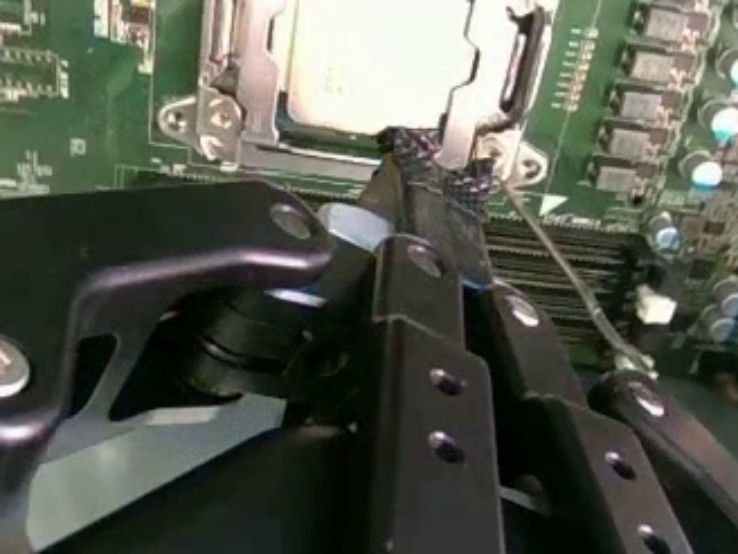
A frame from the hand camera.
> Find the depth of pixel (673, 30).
approximately 21.4 cm
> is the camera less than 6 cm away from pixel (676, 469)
no
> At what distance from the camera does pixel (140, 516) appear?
approximately 7.0 cm
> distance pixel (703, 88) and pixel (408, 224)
approximately 12.8 cm
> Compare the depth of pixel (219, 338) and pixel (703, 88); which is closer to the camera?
pixel (219, 338)
